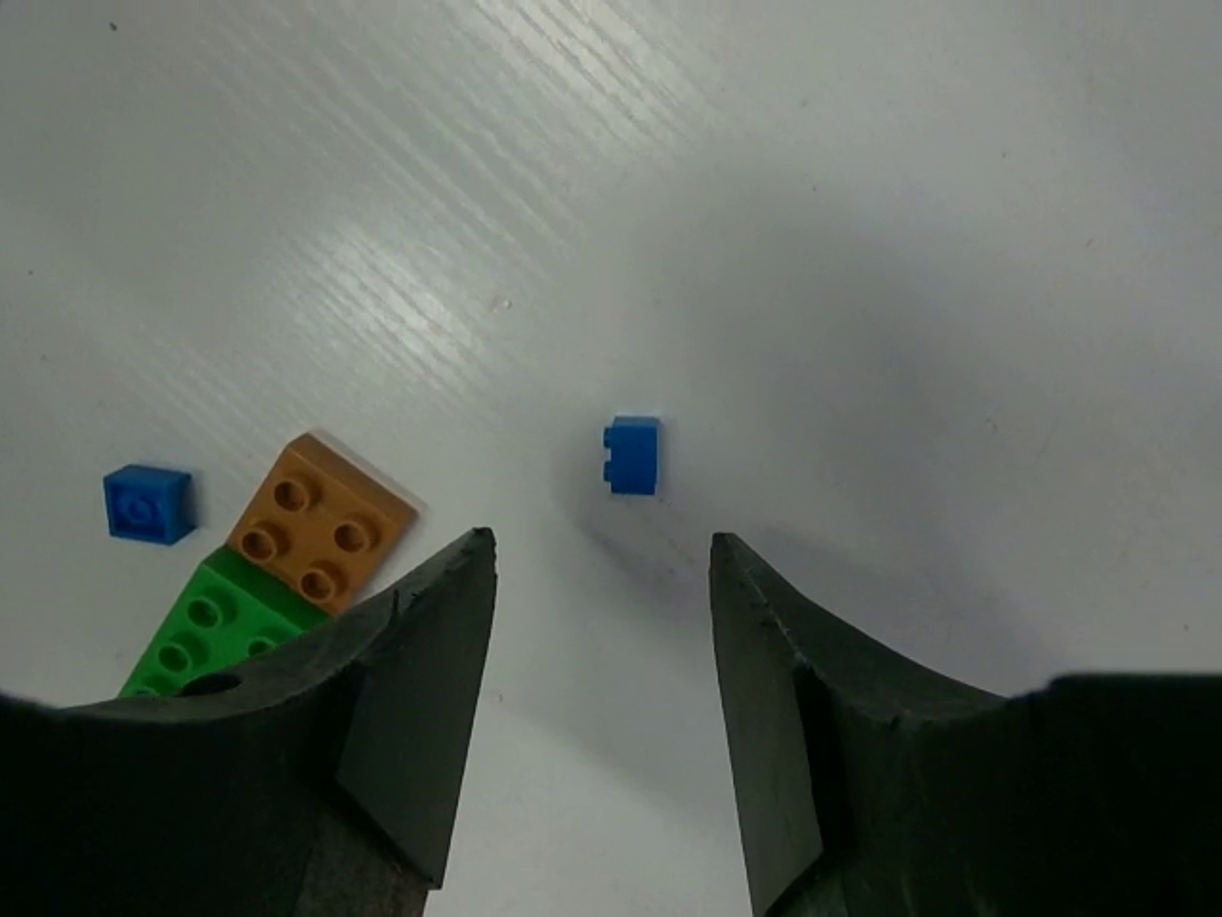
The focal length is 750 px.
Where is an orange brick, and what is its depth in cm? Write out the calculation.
Position in the image: (319, 524)
Edges: (261, 484), (376, 566)
Size in the image = sqrt((376 - 261)^2 + (566 - 484)^2) = 141 px
Real size ≈ 3.2 cm
Distance from the camera = focal length * real size / size in the image = 750 * 3.2 / 141 = 17.0 cm
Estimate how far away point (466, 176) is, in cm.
15.2
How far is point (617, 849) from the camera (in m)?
0.209
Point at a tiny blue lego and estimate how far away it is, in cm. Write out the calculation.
Position in the image: (631, 438)
Edges: (632, 417), (632, 493)
Size in the image = 493 - 417 = 76 px
Real size ≈ 1.7 cm
Distance from the camera = focal length * real size / size in the image = 750 * 1.7 / 76 = 16.8 cm
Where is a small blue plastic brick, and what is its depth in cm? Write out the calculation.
Position in the image: (146, 497)
Edges: (148, 469), (148, 541)
Size in the image = 541 - 469 = 72 px
Real size ≈ 1.8 cm
Distance from the camera = focal length * real size / size in the image = 750 * 1.8 / 72 = 18.8 cm
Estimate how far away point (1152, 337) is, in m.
0.151
